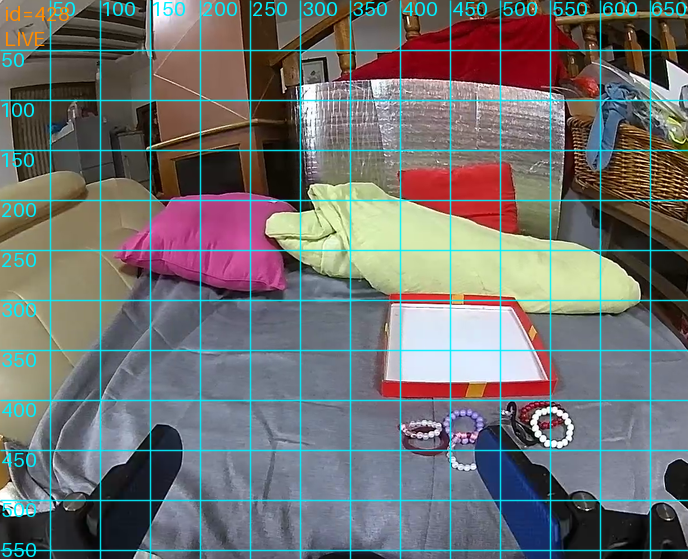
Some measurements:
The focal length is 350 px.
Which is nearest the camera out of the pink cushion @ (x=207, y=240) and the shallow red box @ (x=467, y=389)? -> the shallow red box
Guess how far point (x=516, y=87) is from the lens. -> about 37.8 inches
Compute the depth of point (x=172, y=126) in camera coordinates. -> about 40.9 inches
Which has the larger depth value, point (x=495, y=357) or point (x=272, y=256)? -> point (x=272, y=256)
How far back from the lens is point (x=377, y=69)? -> about 41.6 inches
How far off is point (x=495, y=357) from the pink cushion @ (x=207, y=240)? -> about 24.7 inches
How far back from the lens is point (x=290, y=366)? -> about 21.3 inches
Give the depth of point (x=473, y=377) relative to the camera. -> about 18.6 inches
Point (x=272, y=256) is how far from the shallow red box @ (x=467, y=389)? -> about 19.6 inches
